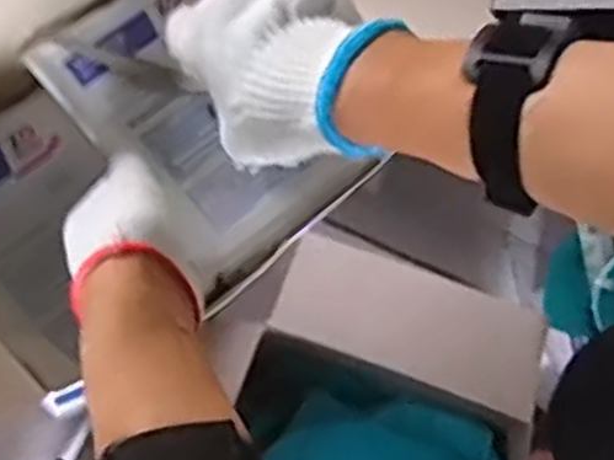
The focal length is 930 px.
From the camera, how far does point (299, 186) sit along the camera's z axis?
546mm

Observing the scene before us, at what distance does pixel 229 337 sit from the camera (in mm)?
640

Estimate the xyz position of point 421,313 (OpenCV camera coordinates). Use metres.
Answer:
(0.079, 0.058, 0.650)

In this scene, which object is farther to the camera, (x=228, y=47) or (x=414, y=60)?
(x=228, y=47)

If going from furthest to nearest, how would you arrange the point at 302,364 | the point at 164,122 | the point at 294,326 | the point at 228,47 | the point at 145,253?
1. the point at 302,364
2. the point at 294,326
3. the point at 164,122
4. the point at 228,47
5. the point at 145,253

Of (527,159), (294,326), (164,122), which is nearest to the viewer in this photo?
(527,159)

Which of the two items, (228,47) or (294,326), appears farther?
(294,326)

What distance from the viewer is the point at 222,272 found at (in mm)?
541

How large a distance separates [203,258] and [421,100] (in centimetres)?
19.1

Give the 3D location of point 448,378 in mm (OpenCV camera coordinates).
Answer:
(97, 102, 638)

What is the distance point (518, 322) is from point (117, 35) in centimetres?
32.9

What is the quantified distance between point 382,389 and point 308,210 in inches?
8.04

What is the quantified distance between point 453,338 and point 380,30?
28.2 cm

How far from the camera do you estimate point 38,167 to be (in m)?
0.581

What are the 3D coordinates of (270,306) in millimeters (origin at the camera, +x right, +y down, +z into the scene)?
(-26, 54, 659)

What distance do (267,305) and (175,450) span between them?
1.084 ft

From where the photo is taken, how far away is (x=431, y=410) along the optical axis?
688 mm

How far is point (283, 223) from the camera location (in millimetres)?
543

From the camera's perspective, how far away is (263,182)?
546 mm

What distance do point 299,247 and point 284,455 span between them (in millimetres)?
147

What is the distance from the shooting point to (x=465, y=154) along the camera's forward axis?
385 mm

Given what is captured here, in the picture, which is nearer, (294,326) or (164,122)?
(164,122)

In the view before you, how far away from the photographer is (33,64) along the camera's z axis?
0.553 m
